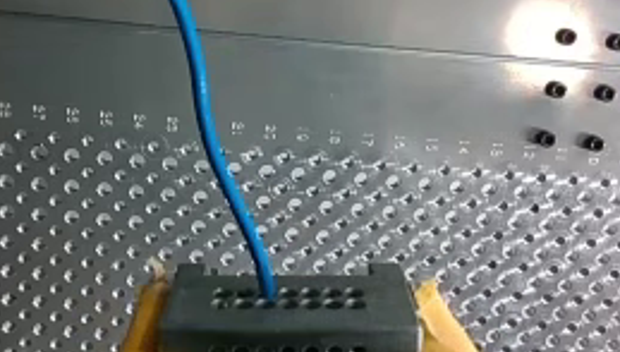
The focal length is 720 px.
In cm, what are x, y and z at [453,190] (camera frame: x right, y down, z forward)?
(9.0, 0.9, 45.7)

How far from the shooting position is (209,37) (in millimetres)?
423

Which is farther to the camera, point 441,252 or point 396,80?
point 441,252

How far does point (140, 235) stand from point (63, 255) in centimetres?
5.1

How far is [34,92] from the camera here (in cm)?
42.6

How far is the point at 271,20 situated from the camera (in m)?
0.422

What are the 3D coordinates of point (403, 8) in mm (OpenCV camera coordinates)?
(54, -96, 424)

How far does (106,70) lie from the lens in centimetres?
42.5

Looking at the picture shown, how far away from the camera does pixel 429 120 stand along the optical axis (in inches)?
17.43

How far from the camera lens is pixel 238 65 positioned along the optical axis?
42.7 cm

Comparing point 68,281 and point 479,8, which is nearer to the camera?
point 479,8

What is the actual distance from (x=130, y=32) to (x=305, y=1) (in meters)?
0.103

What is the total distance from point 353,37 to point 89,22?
153 millimetres

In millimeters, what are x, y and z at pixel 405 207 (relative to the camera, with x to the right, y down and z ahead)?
(60, 20, 456)

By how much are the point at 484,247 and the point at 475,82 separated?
4.21 inches

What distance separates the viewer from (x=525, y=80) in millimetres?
439

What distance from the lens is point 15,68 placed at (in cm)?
42.2

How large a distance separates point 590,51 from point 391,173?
0.441ft

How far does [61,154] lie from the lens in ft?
1.431

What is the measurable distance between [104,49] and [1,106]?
72 mm

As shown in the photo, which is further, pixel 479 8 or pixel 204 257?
pixel 204 257
